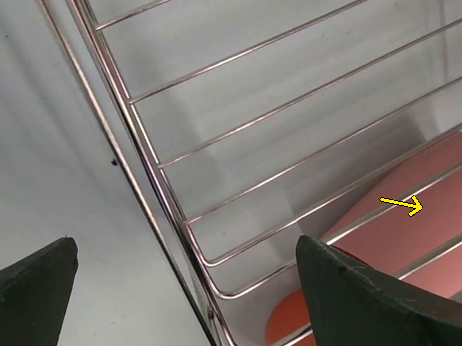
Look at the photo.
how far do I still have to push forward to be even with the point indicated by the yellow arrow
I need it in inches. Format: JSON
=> {"answer_in": 1.4}
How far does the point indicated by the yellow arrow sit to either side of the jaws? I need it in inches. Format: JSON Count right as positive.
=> {"right_in": 4.7}
